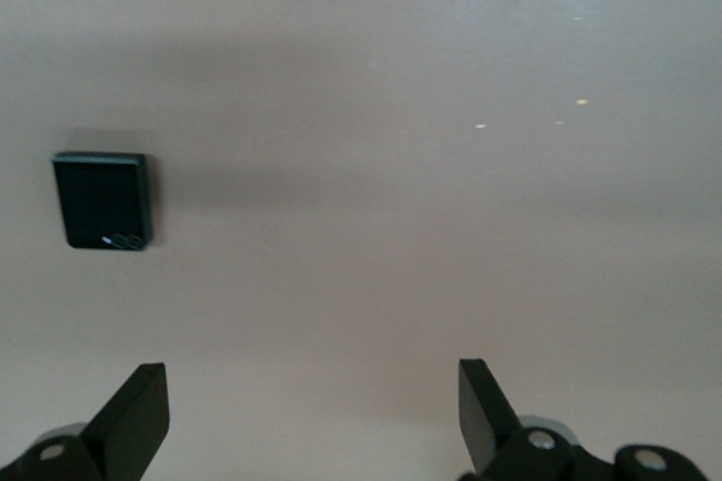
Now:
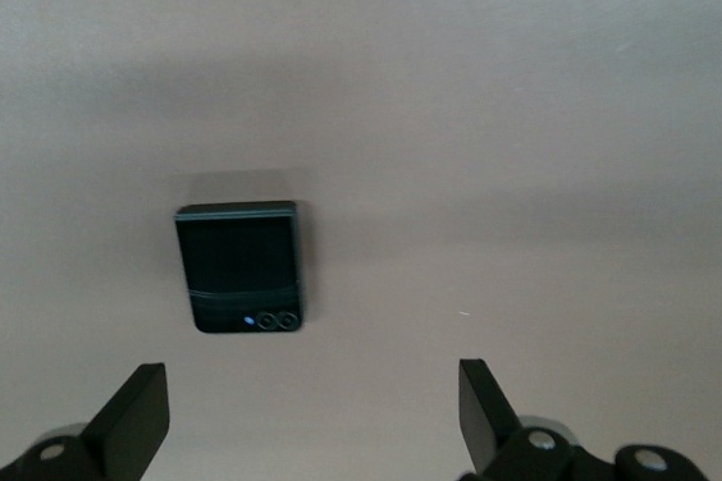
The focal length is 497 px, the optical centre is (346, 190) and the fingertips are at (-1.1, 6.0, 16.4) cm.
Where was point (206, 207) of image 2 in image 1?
[78, 154]
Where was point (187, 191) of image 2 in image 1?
[65, 140]
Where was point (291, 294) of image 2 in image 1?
[136, 223]
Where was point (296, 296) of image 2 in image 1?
[140, 224]
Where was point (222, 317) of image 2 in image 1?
[86, 236]
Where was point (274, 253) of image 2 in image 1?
[124, 191]
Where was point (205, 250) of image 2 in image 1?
[75, 185]
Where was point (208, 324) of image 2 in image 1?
[76, 241]
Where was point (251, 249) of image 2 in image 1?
[108, 187]
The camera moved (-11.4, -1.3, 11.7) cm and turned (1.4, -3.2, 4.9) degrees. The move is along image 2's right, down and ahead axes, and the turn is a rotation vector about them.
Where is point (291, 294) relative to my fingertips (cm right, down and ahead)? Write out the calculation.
Same point in image 1: (136, 223)
Lens distortion: small
Corrected for the turn = (136, 223) rotated by (-1.4, 3.2, -4.9) degrees = (172, 251)
Parallax in x = 172 - 291 = -119 px
Pixels from centre = 172 - 346 = -174 px
Depth = (focal length · move right - pixels from centre · move ahead) / parallax = (497 · (-11.4) - (-174) · 11.7) / (-119) = (-5665.8 - (-2035.8)) / (-119) = -3630 / (-119) = 30.5 cm
Right of the camera = (x - centre x) · depth / focal length = (291 - 346) · 30.5 / 497 = -3.4 cm
Down from the camera = (y - centre y) · depth / focal length = (294 - 190) · 30.5 / 497 = 6.4 cm
From the fingertips = (right, down, depth) - fingertips = (-3.4, 6.4, 30.5) - (-1.1, 6.0, 16.4) = (-2.3, 0.4, 14.1) cm
Would the fingertips close on that exact spot? no
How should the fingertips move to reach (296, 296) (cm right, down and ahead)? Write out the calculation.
Same point in image 1: (140, 224)
Lens distortion: small
Corrected for the turn = (140, 224) rotated by (-1.4, 3.2, -4.9) degrees = (175, 251)
Parallax in x = 175 - 296 = -121 px
Pixels from centre = 175 - 346 = -171 px
Depth = (focal length · move right - pixels from centre · move ahead) / parallax = (497 · (-11.4) - (-171) · 11.7) / (-121) = (-5665.8 - (-2000.7)) / (-121) = -3665.1 / (-121) = 30.3 cm
Right of the camera = (x - centre x) · depth / focal length = (296 - 346) · 30.3 / 497 = -3.0 cm
Down from the camera = (y - centre y) · depth / focal length = (296 - 190) · 30.3 / 497 = 6.5 cm
From the fingertips = (right, down, depth) - fingertips = (-3.0, 6.5, 30.3) - (-1.1, 6.0, 16.4) = (-1.9, 0.5, 13.9) cm
Would the fingertips close on that exact spot? no
